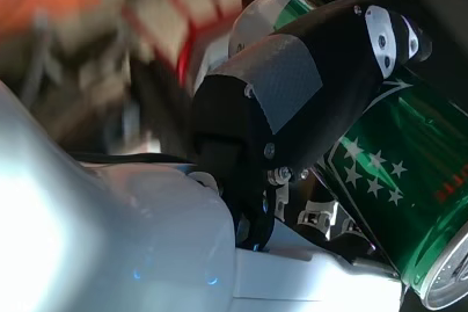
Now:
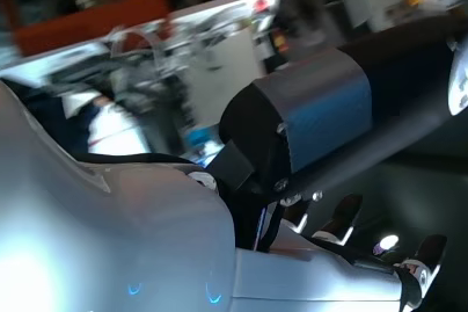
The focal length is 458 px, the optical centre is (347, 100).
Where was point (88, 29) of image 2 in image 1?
out of view
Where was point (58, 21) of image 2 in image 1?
out of view
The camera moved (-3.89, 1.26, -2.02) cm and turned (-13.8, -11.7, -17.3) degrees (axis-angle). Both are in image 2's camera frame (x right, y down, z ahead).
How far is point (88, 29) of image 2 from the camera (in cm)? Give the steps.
Match in image 1: out of view, so can't triangulate
Estimated depth ≈ 127.9 cm
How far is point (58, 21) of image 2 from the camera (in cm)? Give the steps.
Match in image 1: out of view, so can't triangulate
Estimated depth ≈ 125.7 cm
